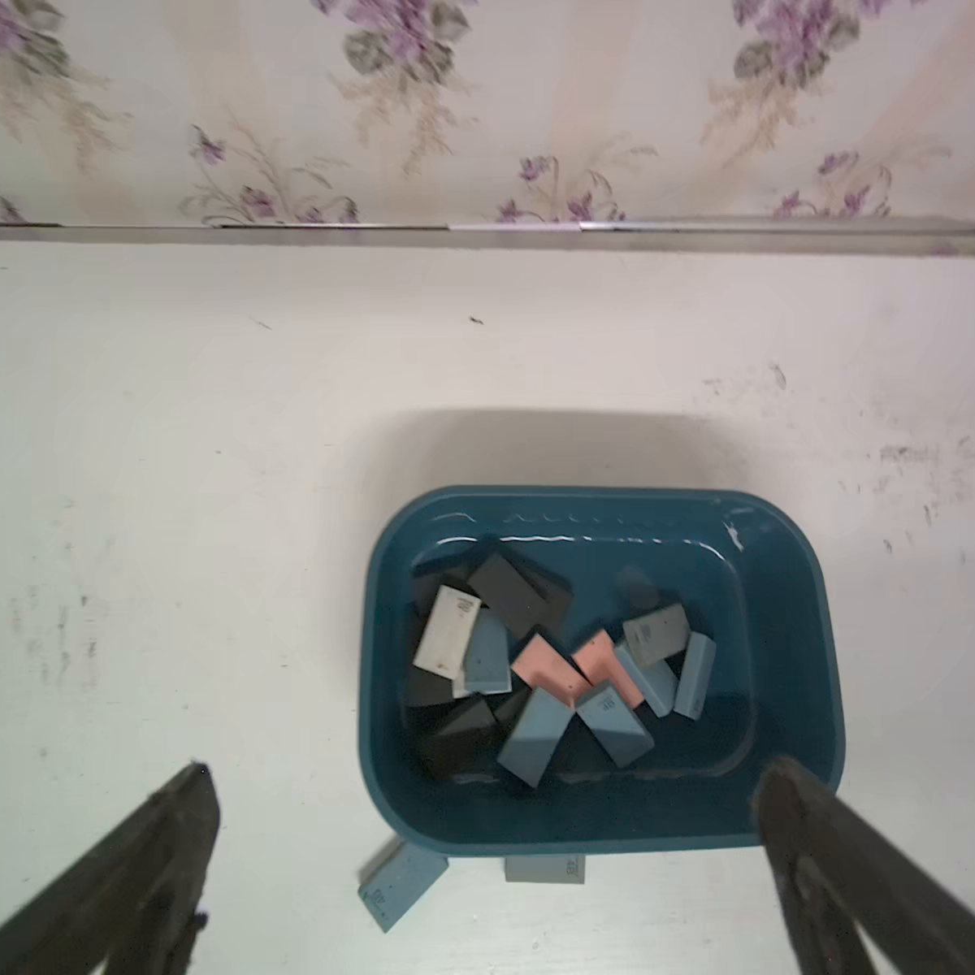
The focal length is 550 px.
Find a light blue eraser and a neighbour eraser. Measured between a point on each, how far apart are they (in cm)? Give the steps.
Light blue eraser: at (545, 716), depth ≈ 30.9 cm
Neighbour eraser: at (539, 665), depth ≈ 32.5 cm
Gap across the image ≈ 2.2 cm
Depth gap = 32.5 − 30.9 = 1.6 cm
Distance = √(gap across the image² + depth gap²) = √(2.2² + 1.6²) = 2.7 cm
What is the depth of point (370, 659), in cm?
26.7
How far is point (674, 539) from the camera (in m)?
0.353
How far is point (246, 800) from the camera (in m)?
0.307
